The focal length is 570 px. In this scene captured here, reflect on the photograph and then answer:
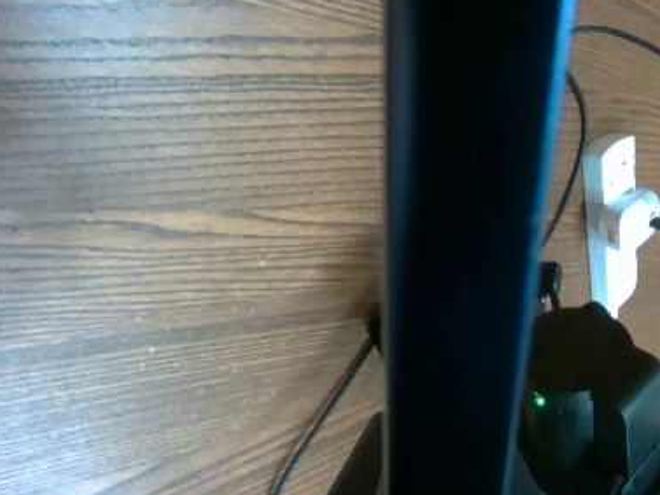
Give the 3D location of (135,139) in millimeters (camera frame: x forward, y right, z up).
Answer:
(315, -100, 57)

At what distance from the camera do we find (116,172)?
1.036 ft

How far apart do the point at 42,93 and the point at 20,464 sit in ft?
0.657

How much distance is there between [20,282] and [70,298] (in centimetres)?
2.5

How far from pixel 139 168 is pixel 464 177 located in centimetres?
30.0

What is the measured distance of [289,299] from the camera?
0.400 meters

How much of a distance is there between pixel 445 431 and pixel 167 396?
344mm

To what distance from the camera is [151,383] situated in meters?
0.364

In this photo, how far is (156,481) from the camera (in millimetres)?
387

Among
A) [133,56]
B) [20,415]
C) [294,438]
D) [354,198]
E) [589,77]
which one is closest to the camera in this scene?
[133,56]

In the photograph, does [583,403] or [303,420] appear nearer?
[583,403]

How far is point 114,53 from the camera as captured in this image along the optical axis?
297 millimetres

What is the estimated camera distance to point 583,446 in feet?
0.875

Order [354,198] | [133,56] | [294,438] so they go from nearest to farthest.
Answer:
[133,56]
[354,198]
[294,438]

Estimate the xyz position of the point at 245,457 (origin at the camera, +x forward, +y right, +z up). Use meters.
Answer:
(0.422, -0.059, -0.151)

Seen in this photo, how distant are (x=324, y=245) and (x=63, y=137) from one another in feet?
0.563

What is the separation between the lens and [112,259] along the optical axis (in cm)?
32.9

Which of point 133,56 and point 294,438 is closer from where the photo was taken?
point 133,56

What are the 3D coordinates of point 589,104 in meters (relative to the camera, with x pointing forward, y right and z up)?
(0.517, 0.249, 0.139)

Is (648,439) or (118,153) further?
(118,153)

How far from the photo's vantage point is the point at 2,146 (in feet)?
0.938

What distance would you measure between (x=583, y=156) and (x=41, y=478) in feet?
1.647

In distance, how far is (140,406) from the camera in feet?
1.198
